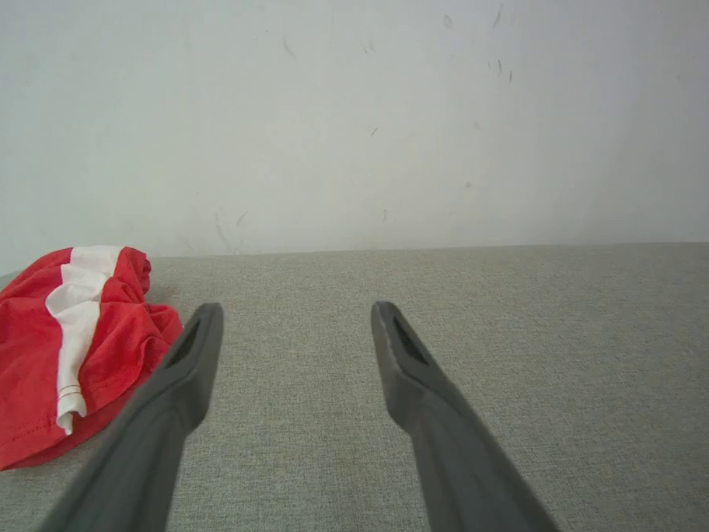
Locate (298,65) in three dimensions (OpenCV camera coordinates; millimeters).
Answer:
(-74, -260, 490)

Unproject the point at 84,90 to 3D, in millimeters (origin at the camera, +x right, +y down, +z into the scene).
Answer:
(-356, -233, 463)

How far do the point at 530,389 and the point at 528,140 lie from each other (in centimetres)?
42.7

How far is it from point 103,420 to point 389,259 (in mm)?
330

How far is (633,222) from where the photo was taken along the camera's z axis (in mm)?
702

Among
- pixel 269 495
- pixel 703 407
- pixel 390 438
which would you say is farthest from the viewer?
pixel 703 407

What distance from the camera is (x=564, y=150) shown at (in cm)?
61.0

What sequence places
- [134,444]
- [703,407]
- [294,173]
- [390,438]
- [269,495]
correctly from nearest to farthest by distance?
[134,444] → [269,495] → [390,438] → [703,407] → [294,173]

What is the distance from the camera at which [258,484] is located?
21.7 centimetres

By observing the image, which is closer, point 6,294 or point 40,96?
point 6,294

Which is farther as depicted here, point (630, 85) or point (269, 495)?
point (630, 85)

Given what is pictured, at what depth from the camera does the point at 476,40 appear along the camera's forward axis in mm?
507

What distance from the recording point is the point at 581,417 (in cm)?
27.2

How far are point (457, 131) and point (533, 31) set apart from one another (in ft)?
0.497

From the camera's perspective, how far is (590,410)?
10.97 inches

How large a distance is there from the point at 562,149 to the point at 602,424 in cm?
46.5

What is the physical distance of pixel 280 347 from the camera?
1.018 ft

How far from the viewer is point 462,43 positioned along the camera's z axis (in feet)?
1.662

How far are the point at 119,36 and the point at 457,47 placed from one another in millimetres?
430

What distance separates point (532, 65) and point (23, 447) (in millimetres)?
661

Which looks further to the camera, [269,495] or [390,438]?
[390,438]

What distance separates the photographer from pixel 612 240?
2.343 ft

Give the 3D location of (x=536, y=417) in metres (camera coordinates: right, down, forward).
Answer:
(0.119, 0.100, 0.270)
